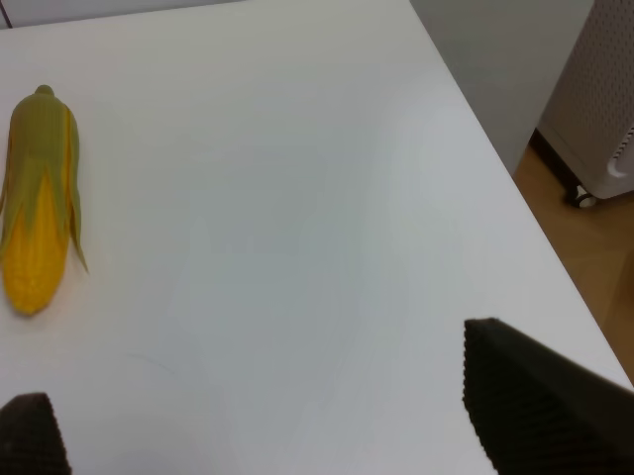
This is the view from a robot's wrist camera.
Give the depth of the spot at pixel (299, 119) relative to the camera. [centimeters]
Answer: 51.1 centimeters
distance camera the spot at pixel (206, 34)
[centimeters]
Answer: 59.3 centimeters
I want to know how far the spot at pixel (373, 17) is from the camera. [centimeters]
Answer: 61.0 centimeters
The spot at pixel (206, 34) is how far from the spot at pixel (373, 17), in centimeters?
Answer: 16.9 centimeters
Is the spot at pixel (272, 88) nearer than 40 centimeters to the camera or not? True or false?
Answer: false
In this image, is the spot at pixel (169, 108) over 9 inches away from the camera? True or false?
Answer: true
